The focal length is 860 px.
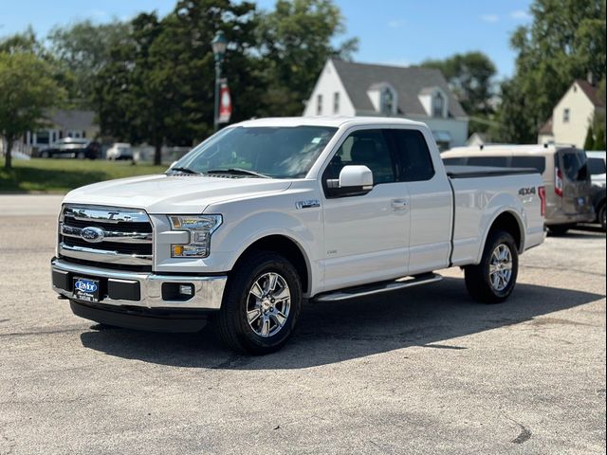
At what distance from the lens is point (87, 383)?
19.8 ft

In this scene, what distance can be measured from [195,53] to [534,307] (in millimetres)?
49771

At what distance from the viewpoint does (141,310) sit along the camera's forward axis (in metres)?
6.69

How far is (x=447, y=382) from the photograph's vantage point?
6.43 m

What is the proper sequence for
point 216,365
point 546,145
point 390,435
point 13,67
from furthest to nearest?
point 13,67, point 546,145, point 216,365, point 390,435

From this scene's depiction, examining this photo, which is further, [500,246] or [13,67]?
[13,67]

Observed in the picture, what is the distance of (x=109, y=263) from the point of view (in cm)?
684

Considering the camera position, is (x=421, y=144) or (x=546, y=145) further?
(x=546, y=145)

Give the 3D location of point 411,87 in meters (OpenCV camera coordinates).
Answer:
(8.57, -11.14, 68.81)

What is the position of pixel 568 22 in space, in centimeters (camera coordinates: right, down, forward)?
(2337, -1810, 7619)

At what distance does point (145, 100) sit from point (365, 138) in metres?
50.6

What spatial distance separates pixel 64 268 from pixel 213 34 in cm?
5073

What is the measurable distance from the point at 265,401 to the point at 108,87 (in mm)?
59642

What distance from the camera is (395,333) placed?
26.7 feet

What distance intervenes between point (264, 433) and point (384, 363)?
1.99 metres

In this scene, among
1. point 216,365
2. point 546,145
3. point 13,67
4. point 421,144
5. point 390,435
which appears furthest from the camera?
point 13,67

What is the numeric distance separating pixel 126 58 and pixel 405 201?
5710 centimetres

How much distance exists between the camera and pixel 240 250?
678cm

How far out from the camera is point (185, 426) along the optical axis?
5.22 meters

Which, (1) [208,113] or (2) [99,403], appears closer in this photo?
(2) [99,403]

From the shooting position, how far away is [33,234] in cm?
1485

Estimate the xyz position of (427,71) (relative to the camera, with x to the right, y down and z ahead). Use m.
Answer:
(10.12, -12.76, 70.69)

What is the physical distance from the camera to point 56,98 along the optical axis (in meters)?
35.1
